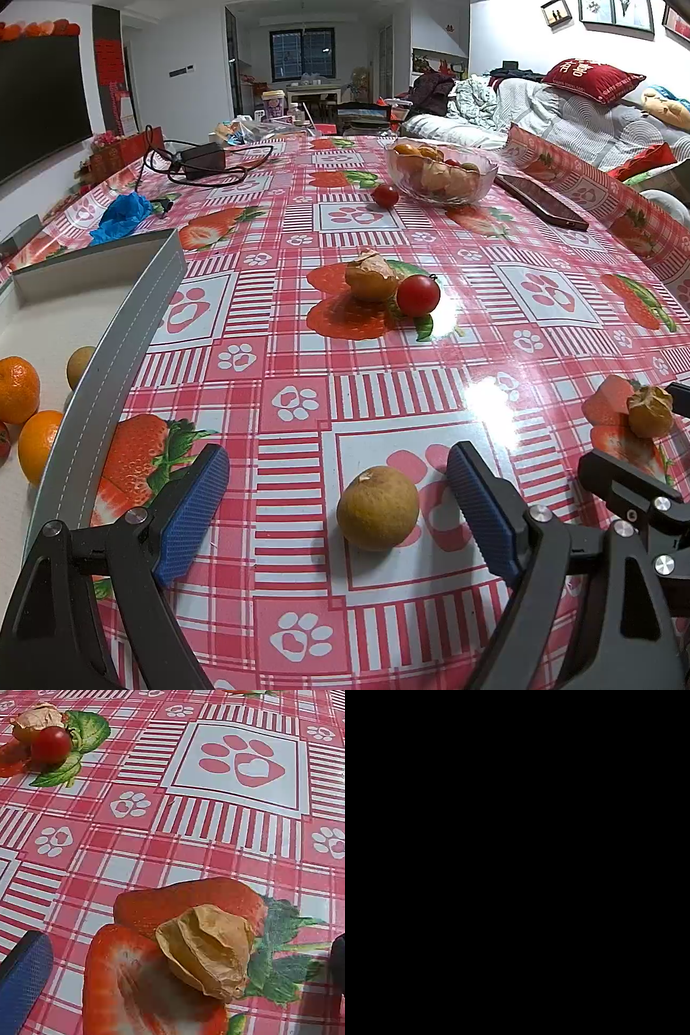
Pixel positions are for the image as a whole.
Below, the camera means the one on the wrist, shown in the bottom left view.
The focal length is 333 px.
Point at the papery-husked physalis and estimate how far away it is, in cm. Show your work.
Position in the image: (208, 951)
Edge pixels: (157, 927), (247, 966)
Apparent size = √((247 - 157)² + (966 - 927)²) = 98 px
Real size ≈ 2.9 cm
Distance from the camera = focal length · real size / apparent size = 333 · 2.9 / 98 = 9.9 cm
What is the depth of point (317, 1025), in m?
0.09
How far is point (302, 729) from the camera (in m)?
0.20
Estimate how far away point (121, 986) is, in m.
0.10
